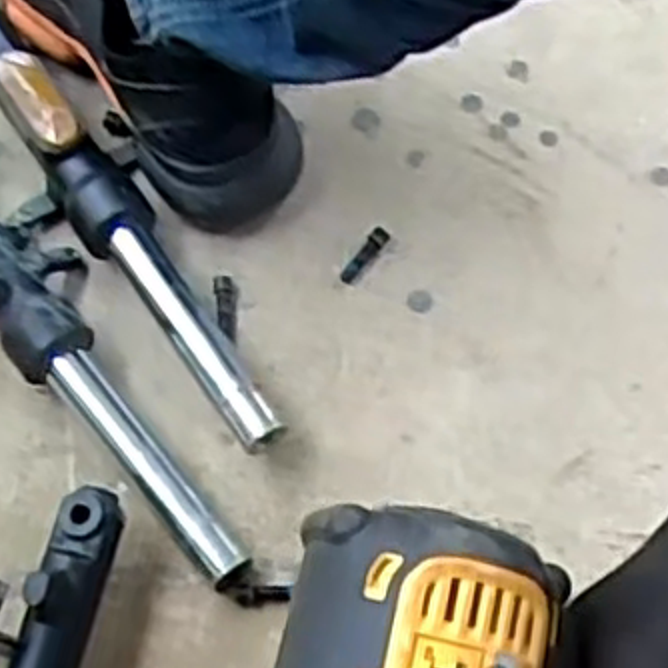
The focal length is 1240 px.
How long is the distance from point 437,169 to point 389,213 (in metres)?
0.043

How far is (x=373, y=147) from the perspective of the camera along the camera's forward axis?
2.422ft

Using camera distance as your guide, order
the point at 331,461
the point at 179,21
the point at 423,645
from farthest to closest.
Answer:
the point at 331,461
the point at 179,21
the point at 423,645

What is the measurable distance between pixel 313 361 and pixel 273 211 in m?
0.092

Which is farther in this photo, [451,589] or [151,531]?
[151,531]

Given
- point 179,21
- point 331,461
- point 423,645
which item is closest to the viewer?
point 423,645

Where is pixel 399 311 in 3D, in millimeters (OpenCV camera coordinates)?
(37, -13, 694)

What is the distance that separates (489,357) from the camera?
68.3 cm

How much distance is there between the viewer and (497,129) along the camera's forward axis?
74.2 centimetres

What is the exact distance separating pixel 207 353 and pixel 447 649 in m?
0.420

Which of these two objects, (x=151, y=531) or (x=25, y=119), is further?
(x=25, y=119)

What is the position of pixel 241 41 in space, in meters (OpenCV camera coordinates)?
(-0.045, -0.142, 0.608)

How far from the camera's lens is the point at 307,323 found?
2.279ft

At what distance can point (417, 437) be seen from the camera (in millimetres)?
668

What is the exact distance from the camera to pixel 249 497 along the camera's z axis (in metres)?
0.658

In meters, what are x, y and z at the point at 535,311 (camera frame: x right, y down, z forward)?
(0.113, -0.013, 0.693)

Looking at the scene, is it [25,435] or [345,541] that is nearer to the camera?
[345,541]

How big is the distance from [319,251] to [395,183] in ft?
0.206

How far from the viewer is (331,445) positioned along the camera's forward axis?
26.25 inches

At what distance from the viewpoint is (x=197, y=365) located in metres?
0.659

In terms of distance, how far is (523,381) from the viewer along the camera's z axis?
2.224 ft

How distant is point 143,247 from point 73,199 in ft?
0.170

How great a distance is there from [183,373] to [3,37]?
0.778 ft
